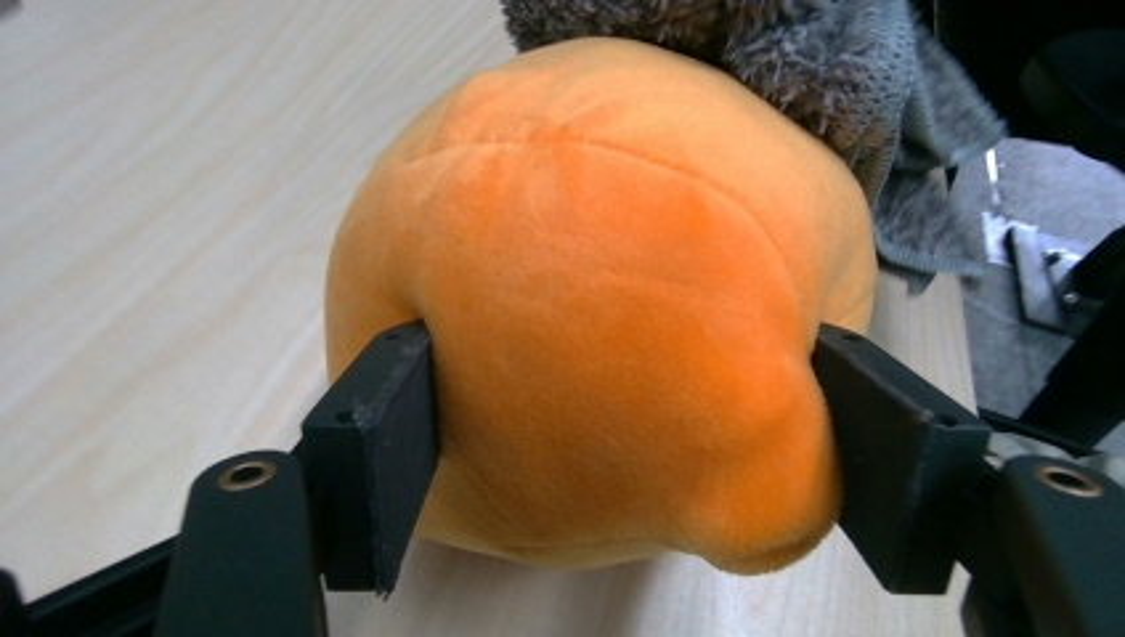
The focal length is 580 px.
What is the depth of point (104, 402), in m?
0.18
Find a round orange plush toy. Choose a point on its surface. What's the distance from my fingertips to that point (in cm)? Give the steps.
Where the fingertips would meet: at (611, 357), depth ≈ 11.4 cm
Round orange plush toy: at (611, 226), depth ≈ 7.6 cm
Forward = object depth - fingertip depth = 7.6 - 11.4 = -3.8 cm
Right of the fingertips ≈ -0.3 cm
Down from the fingertips ≈ -2.0 cm
Distance = √(forward² + right² + down²) = √((-3.8)² + (-0.3)² + (-2.0)²) = 4.3 cm
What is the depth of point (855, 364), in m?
0.08
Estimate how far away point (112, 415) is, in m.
0.17
